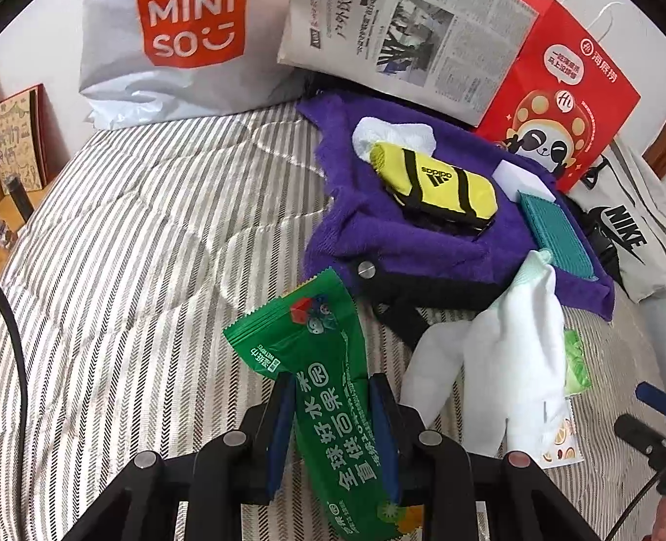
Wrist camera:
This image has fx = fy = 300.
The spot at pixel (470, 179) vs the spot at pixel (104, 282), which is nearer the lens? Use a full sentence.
When the spot at pixel (470, 179) and the spot at pixel (104, 282) are compared by distance to the camera, the closer is the spot at pixel (104, 282).
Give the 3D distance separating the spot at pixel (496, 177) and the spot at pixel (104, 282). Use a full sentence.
Measured point to point, the spot at pixel (496, 177) and the spot at pixel (104, 282) are 407mm apart.
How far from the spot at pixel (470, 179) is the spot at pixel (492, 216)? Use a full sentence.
The distance separating the spot at pixel (492, 216) and the spot at pixel (470, 179) is roughly 38mm.
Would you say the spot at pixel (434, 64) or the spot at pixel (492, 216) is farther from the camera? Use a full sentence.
Out of the spot at pixel (434, 64) and the spot at pixel (492, 216), the one further from the camera is the spot at pixel (434, 64).
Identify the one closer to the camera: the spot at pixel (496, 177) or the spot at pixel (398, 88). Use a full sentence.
In the depth comparison of the spot at pixel (496, 177) and the spot at pixel (398, 88), the closer one is the spot at pixel (398, 88).
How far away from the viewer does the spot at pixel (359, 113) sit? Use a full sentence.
The distance from the camera to the spot at pixel (359, 113) is 278mm.
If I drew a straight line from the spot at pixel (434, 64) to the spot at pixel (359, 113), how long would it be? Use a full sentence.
Measured point to point, the spot at pixel (434, 64) and the spot at pixel (359, 113) are 110mm apart.
